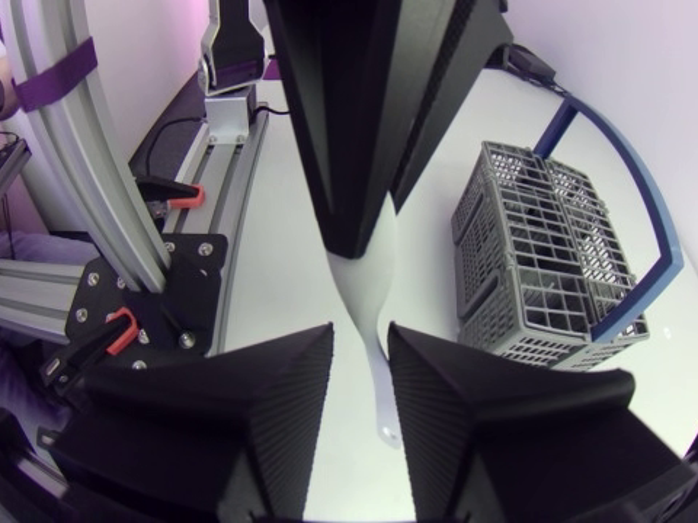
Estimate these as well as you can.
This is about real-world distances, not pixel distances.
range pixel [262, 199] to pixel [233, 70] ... 17.0 centimeters
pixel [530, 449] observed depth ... 3.2 centimeters
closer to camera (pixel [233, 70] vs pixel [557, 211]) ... Pixel [557, 211]
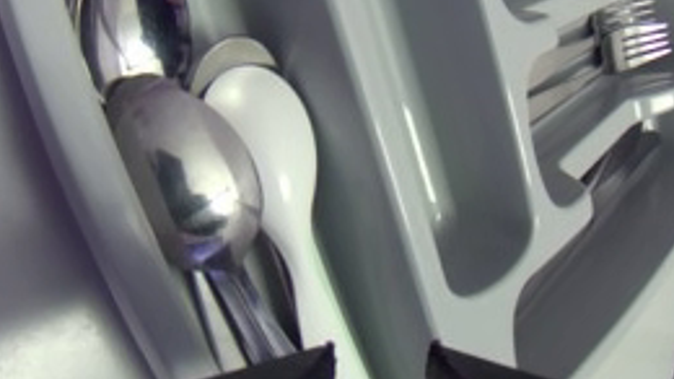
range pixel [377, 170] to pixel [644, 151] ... 26.2 centimeters
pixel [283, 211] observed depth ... 15.3 centimeters
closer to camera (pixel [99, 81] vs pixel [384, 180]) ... Pixel [99, 81]
